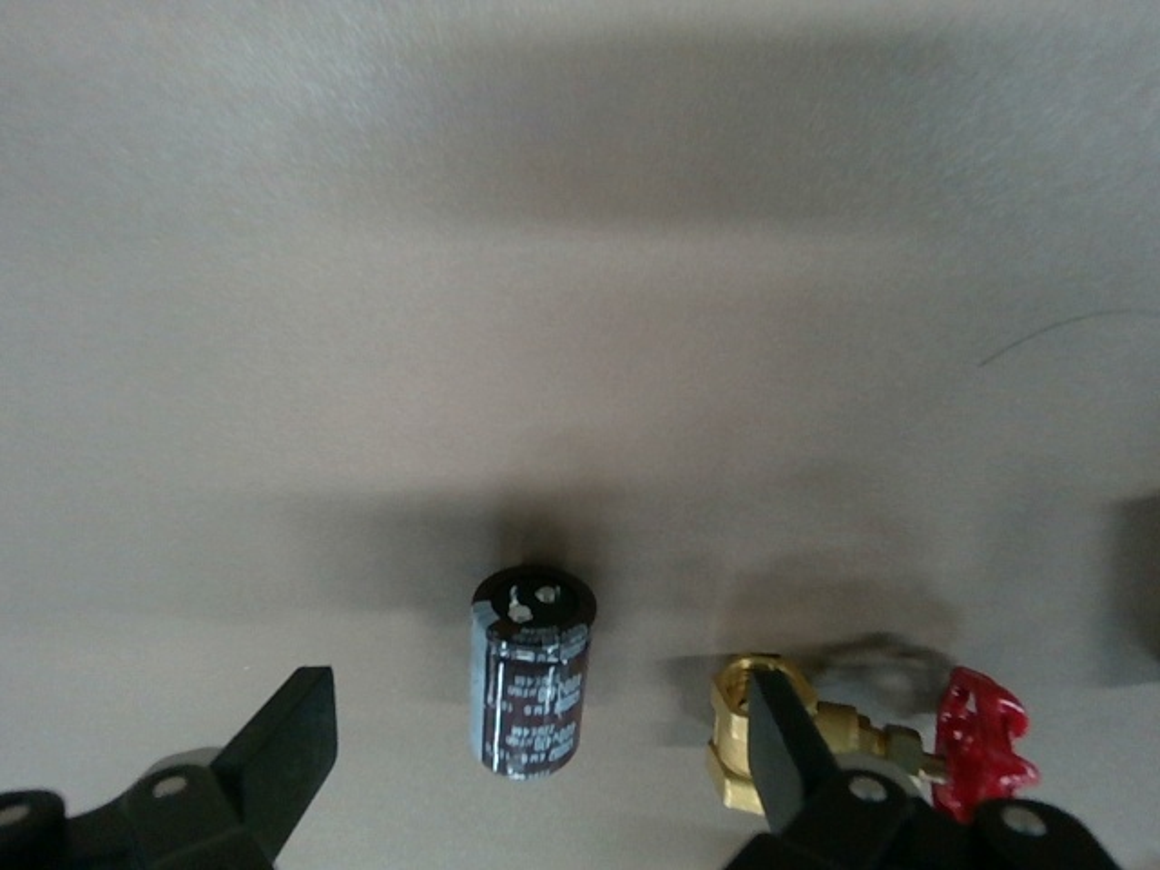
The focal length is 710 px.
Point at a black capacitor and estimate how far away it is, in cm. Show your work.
Position in the image: (533, 673)
Endpoints: (528, 778), (535, 565)
Size in pixels = √((535 - 528)² + (778 - 565)²) = 213 px
Real size ≈ 5.3 cm
Distance from the camera = focal length × real size / size in pixels = 710 × 5.3 / 213 = 17.7 cm
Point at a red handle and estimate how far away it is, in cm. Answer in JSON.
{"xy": [981, 740], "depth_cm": 16.0}
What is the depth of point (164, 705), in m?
0.21
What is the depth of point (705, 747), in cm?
20.2
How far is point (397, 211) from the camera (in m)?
0.15
